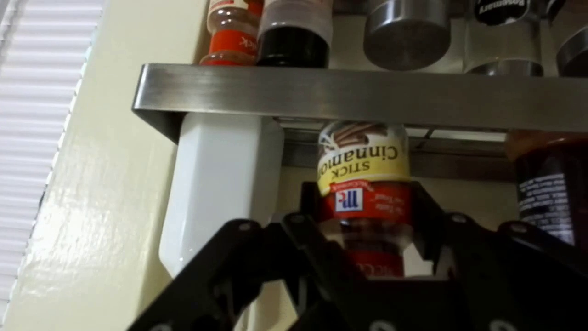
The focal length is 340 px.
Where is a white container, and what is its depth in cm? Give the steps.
Position in the image: (216, 179)
Edges: (170, 188), (276, 208)
Span in pixels = √((276 - 170)² + (208 - 188)²) = 108 px
Actual span ≈ 5.7 cm
Distance from the camera = focal length × actual span / span in pixels = 340 × 5.7 / 108 = 17.9 cm
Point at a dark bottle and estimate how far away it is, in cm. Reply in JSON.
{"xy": [551, 198], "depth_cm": 15.0}
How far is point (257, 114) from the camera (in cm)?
15.4
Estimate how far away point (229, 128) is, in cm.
17.4
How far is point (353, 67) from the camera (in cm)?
25.2
